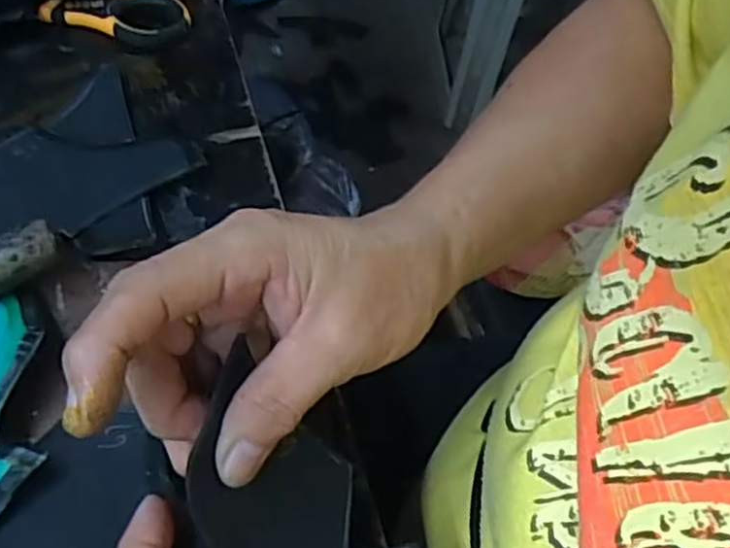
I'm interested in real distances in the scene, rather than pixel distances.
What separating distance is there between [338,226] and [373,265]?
2.0 cm

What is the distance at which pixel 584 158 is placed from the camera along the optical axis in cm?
30.9

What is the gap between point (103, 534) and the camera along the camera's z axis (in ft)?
0.781

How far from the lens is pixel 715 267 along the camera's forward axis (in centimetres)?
19.5

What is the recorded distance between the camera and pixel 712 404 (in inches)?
7.46

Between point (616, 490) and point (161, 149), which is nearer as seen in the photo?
point (616, 490)

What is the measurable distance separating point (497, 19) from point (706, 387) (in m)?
1.273

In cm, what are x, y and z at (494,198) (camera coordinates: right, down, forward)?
(5.0, -2.9, 28.9)

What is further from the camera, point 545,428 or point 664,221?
point 545,428

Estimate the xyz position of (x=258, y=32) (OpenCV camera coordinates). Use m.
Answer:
(-0.242, -0.543, 1.676)

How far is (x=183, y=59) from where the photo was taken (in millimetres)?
460

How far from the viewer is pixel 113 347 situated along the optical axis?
0.643 feet

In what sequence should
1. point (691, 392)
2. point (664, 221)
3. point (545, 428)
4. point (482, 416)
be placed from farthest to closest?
point (482, 416) → point (545, 428) → point (664, 221) → point (691, 392)

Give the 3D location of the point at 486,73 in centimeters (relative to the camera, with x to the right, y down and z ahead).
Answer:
(23.1, -38.2, 144.0)

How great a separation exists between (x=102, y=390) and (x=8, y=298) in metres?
0.150

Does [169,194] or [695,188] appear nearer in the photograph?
[695,188]

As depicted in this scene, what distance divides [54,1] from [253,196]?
201mm

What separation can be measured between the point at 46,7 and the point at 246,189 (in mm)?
200

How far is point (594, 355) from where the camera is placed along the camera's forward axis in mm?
228

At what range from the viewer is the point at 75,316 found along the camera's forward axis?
0.324 meters

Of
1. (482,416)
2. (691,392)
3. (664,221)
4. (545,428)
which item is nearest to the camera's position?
(691,392)

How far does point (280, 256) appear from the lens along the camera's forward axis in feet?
0.752

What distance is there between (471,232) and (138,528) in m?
0.156
